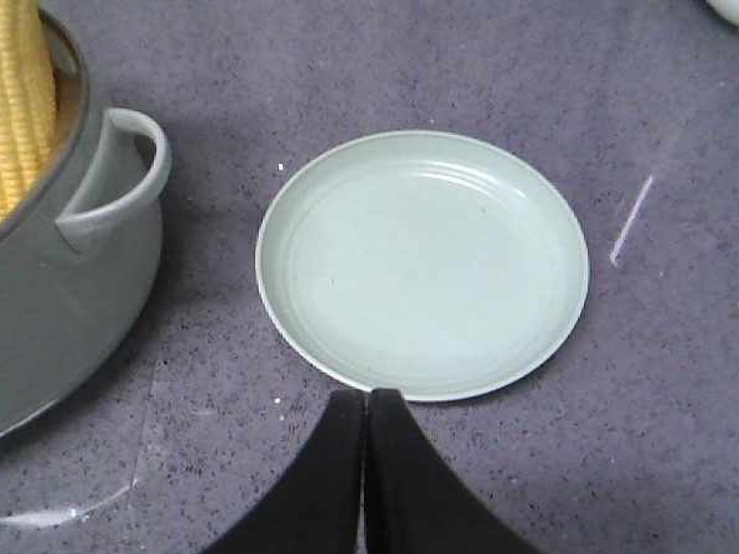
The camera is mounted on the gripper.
(1) If I push the pot seen at x=60, y=278 from its right side, will it move toward the centre or away from the centre of the photo?
[A] toward the centre
[B] away from the centre
Solution: B
(2) To slide the taller cob to the nearest side edge of the photo, which way should it move, right or left?
[A] left
[B] right
Solution: A
(3) To shove the pot seen at x=60, y=278 toward the middle of the image, which side of it do you press on, left or right?
[A] left
[B] right
Solution: A
(4) If you faced the camera, which of your ears, right or left, would be farther from the taller cob?
[A] left
[B] right
Solution: A
